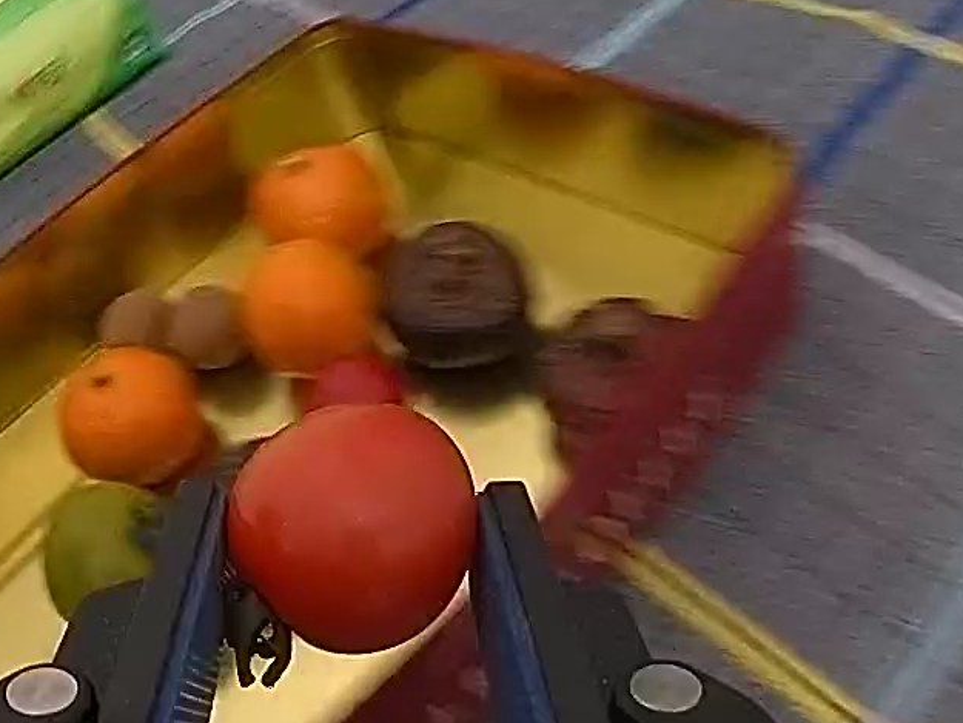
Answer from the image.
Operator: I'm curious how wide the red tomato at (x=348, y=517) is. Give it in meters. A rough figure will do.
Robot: Around 0.03 meters.
